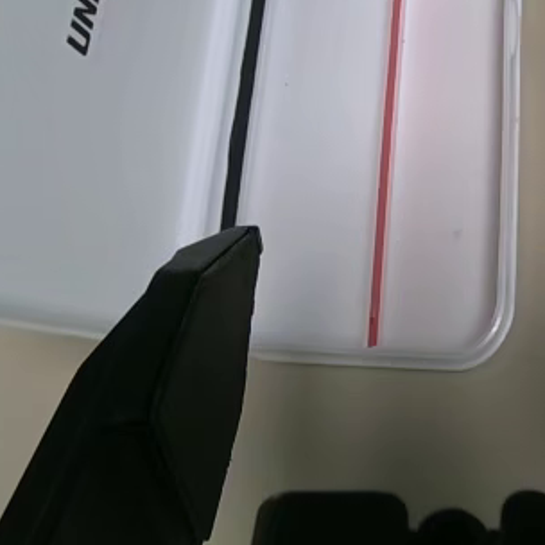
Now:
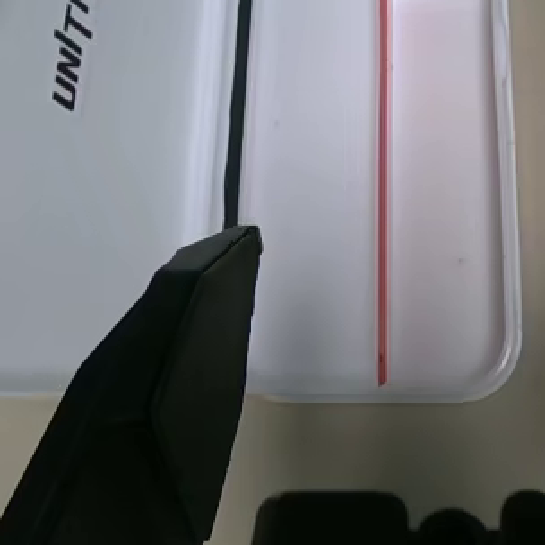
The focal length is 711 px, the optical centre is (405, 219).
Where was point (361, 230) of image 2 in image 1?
[361, 196]
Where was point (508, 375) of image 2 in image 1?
[498, 344]
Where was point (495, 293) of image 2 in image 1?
[490, 265]
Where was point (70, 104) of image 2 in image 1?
[84, 49]
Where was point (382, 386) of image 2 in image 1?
[372, 348]
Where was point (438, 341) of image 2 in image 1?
[430, 309]
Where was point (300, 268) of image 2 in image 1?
[299, 229]
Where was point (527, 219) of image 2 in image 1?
[527, 195]
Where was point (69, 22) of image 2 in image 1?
out of view
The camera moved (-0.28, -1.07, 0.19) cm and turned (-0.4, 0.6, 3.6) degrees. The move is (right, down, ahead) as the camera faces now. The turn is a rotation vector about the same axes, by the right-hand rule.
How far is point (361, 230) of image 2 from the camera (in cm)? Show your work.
Same point in image 1: (361, 196)
Lens distortion: small
Corrected for the turn = (361, 196) rotated by (0.4, -0.6, -3.6) degrees = (352, 194)
Shift in y = 194 - 230 = -36 px
Pixels from centre = 194 - 219 = -25 px
Depth = (focal length * move down - pixels from centre * move ahead) / shift = (711 * (-1.07) - (-25) * 0.19) / (-36) = (-760.77 - (-4.75)) / (-36) = -756.02 / (-36) = 21.0 cm
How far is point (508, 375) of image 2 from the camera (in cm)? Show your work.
Same point in image 1: (498, 344)
Lens distortion: small
Corrected for the turn = (498, 344) rotated by (0.4, -0.6, -3.6) degrees = (498, 333)
Shift in y = 333 - 375 = -42 px
Pixels from centre = 333 - 219 = 114 px
Depth = (focal length * move down - pixels from centre * move ahead) / shift = (711 * (-1.07) - 114 * 0.19) / (-42) = (-760.77 - 21.66) / (-42) = -782.43 / (-42) = 18.6 cm
